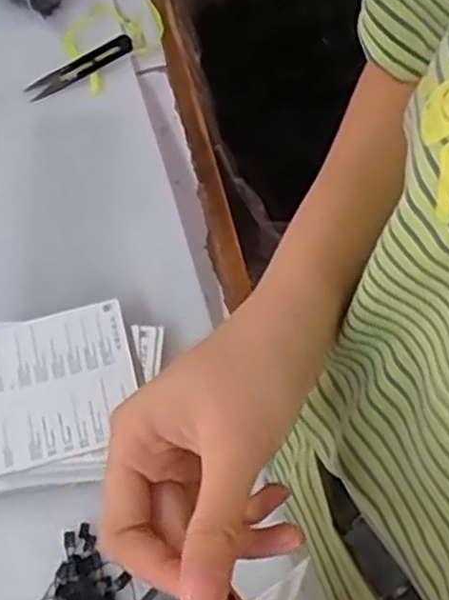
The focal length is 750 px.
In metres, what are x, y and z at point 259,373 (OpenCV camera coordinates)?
(0.013, 0.027, 0.285)

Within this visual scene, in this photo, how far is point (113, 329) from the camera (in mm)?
541

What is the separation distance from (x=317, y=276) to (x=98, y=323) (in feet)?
0.849

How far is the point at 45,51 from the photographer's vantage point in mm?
663

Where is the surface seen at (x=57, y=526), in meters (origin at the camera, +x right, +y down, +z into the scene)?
(-0.113, 0.152, 0.527)

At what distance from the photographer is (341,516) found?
0.372 meters

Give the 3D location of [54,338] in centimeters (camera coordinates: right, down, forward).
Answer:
(-11.9, 2.6, 53.4)

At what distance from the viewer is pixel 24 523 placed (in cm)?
53.0

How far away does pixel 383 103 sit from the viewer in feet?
1.219

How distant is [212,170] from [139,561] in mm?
405

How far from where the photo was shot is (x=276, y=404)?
11.23 inches

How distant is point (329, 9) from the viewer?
95.4 centimetres

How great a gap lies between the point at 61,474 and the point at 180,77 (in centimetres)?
34.9

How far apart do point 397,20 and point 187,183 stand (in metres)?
0.296

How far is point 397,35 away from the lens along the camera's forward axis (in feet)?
1.180

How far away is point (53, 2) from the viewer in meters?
0.672

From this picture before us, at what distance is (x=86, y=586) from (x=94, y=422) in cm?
10.4
